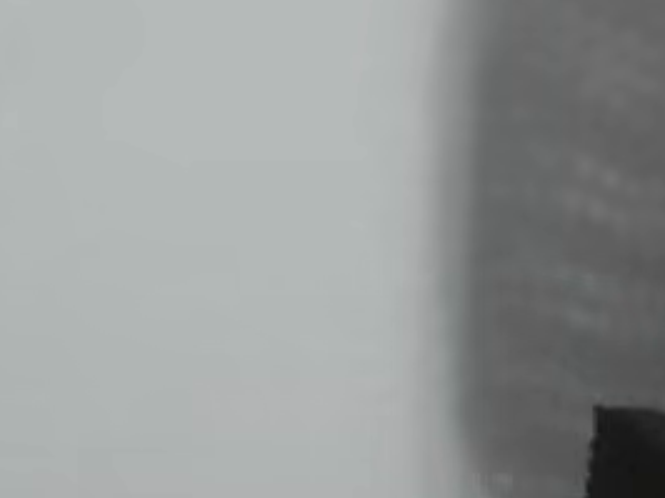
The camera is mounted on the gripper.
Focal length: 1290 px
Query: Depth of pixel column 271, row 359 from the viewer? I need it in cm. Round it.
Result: 30
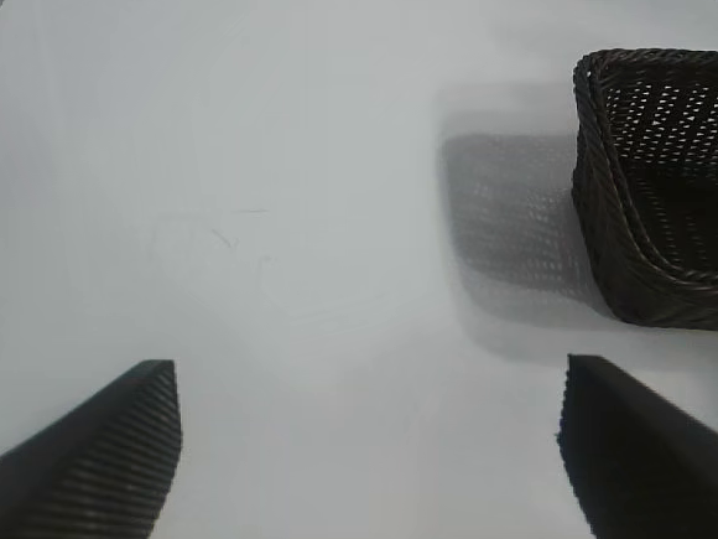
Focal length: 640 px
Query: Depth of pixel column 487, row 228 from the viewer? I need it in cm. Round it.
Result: 46
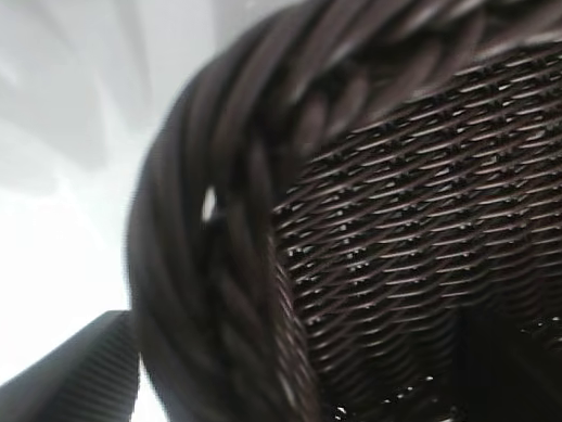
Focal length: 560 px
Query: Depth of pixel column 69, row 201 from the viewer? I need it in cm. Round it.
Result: 18
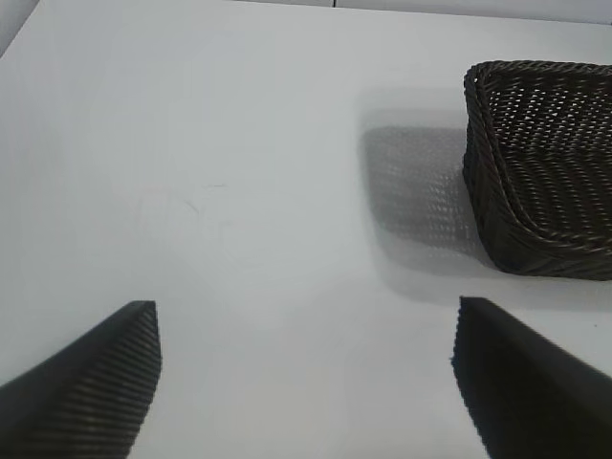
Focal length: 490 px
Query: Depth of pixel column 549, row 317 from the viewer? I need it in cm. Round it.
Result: 40
